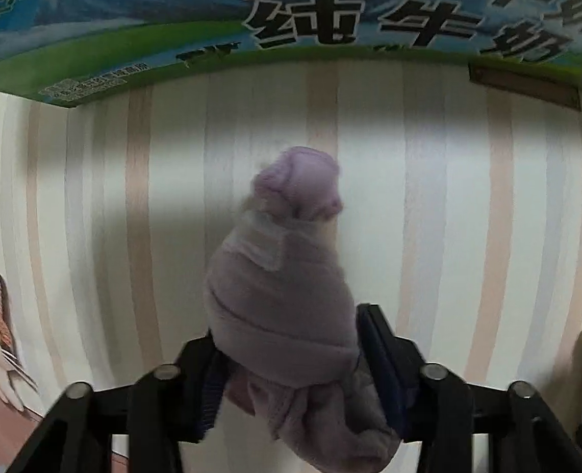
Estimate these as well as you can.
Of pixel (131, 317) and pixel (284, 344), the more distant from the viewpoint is pixel (131, 317).
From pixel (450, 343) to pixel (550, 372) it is 82 mm.
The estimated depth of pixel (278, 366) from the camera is 87 mm.
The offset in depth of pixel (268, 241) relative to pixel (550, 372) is -30 mm.
